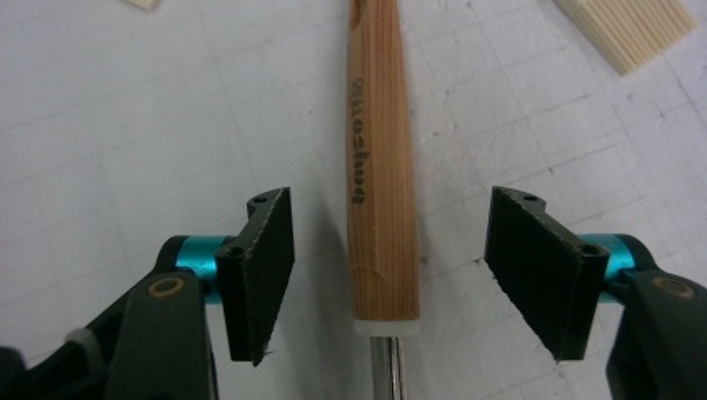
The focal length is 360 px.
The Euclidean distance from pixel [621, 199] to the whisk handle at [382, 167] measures 83 mm.
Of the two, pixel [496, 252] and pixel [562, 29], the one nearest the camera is pixel [496, 252].
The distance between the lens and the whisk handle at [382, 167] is 105 mm.
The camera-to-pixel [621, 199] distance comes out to 120 mm.
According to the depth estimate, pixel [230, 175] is 124 mm from the camera.
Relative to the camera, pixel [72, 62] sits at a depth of 132 mm.
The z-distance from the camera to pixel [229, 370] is 113 mm.
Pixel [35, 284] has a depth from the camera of 119 mm.
